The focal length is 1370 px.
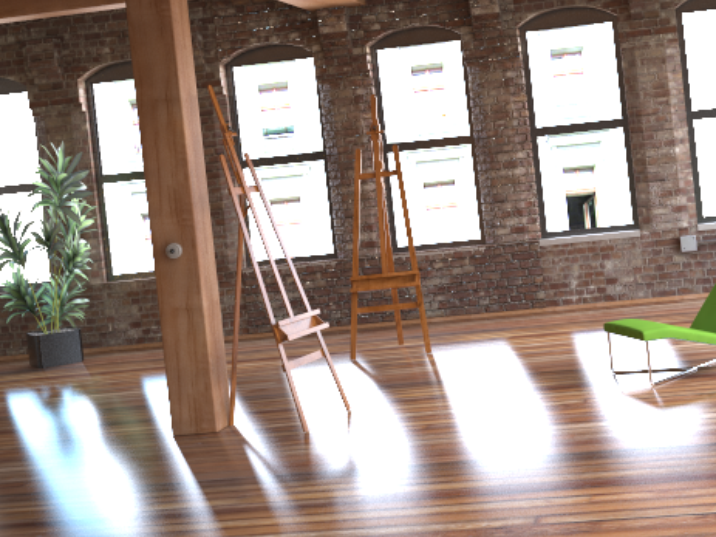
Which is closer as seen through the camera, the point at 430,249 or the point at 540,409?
the point at 540,409

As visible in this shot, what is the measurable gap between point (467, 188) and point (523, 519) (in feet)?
25.2

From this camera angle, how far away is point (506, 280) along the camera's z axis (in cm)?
1299

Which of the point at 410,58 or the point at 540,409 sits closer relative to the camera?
the point at 540,409

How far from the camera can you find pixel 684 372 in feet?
28.3

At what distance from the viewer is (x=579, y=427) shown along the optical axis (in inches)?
291

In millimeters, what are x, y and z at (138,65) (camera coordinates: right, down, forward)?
(-1344, -1250, 8532)

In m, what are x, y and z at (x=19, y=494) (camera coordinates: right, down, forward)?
(-1.77, 1.18, 7.53)

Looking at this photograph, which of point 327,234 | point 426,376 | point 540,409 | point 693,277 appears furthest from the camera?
point 327,234

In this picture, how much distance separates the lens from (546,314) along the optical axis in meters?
12.7

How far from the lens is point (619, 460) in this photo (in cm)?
652

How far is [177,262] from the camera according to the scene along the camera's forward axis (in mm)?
8593

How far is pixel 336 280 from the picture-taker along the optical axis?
13389 mm

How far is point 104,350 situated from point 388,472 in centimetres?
758

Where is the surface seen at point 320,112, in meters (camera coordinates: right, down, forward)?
(-0.36, -1.53, 13.42)

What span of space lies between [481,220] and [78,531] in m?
7.25

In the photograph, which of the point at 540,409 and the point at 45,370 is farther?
the point at 45,370

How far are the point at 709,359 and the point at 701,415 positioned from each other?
6.02ft

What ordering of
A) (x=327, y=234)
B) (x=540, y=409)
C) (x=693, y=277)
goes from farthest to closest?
(x=327, y=234) > (x=693, y=277) > (x=540, y=409)

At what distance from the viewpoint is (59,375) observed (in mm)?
12502

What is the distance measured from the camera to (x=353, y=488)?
6665 mm

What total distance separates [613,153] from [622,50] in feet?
3.23

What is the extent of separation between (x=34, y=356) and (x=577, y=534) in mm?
8804
